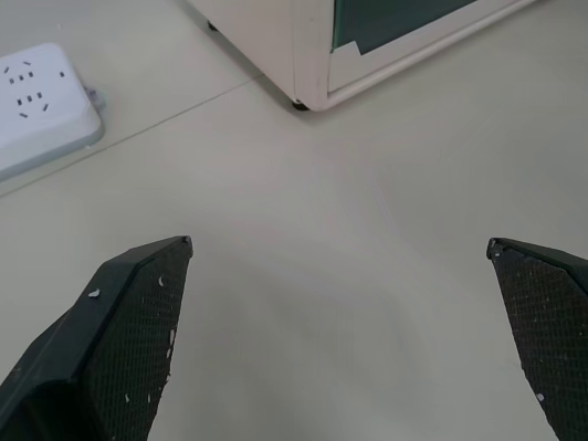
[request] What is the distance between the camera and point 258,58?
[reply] Close to 290 mm.
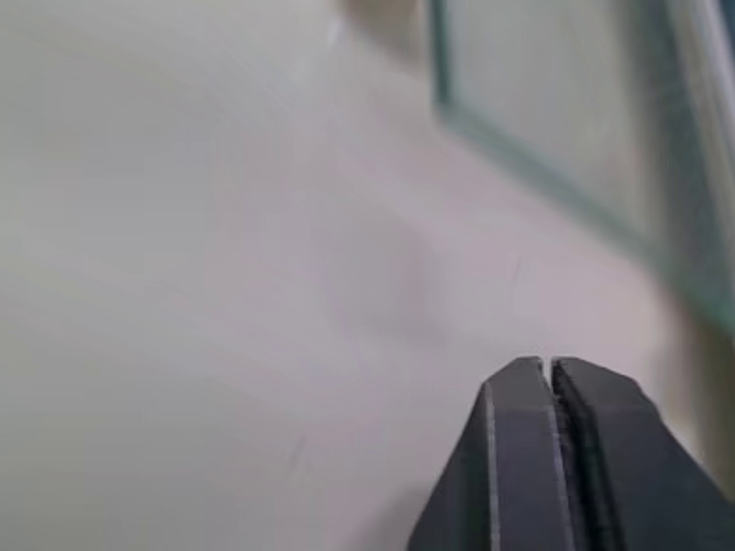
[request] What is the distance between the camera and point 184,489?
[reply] Close to 97 mm.
